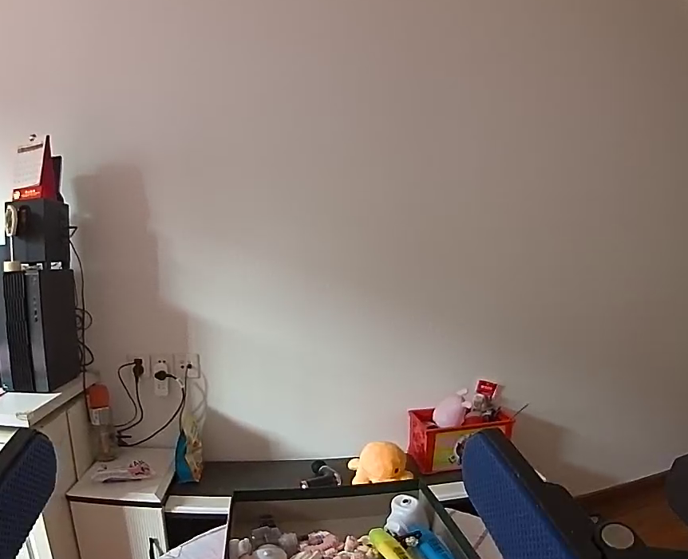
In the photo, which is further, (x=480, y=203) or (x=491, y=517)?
(x=480, y=203)

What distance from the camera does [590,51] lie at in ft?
6.074

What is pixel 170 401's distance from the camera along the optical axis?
1.561 meters

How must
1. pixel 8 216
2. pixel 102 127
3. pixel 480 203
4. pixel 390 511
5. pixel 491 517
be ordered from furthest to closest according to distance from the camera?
pixel 480 203
pixel 102 127
pixel 8 216
pixel 390 511
pixel 491 517

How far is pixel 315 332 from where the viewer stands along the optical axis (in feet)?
5.445

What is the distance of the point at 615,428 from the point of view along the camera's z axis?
1865 mm

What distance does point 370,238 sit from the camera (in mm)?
1691

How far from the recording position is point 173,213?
62.47 inches

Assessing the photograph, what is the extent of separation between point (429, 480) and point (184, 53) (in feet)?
5.544

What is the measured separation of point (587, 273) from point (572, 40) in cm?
101.8

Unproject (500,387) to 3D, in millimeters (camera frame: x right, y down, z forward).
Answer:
(599, 399, 1767)

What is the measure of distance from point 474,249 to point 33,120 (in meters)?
1.712

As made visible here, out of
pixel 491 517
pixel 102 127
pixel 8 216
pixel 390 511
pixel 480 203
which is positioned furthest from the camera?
pixel 480 203

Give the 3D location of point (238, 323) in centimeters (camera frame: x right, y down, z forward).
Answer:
(-35.3, 14.7, 162.0)

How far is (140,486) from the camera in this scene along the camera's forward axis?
125.9 centimetres

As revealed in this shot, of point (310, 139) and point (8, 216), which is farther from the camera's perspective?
point (310, 139)

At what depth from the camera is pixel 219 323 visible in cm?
161.0

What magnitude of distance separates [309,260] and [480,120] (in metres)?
0.848

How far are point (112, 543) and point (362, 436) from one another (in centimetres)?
91.9

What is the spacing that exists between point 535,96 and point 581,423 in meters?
1.326

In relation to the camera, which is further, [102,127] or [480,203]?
[480,203]

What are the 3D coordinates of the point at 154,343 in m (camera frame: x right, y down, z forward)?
(-0.640, 0.218, 1.575)

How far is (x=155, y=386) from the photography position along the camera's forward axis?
61.15 inches
